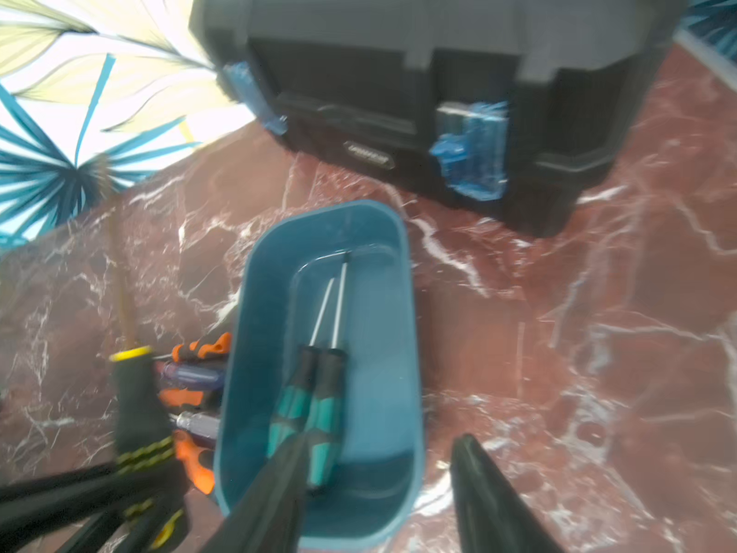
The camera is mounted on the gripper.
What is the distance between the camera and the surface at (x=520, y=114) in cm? 17.2
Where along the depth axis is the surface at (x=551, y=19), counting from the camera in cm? 14.6
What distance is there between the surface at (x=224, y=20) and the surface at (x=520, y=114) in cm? 28.0
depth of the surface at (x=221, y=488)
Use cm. 23.6
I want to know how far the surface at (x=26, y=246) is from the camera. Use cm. 62.8
